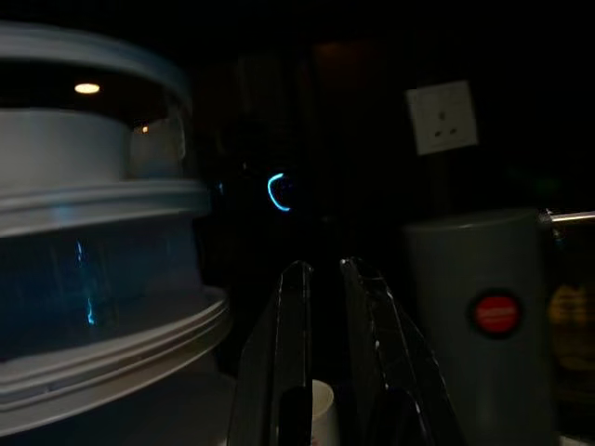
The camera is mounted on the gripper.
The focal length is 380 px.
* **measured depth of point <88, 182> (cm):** 27.2
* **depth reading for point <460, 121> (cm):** 47.5
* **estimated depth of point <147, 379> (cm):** 24.6
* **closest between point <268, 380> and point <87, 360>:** point <268, 380>
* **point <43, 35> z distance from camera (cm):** 23.8
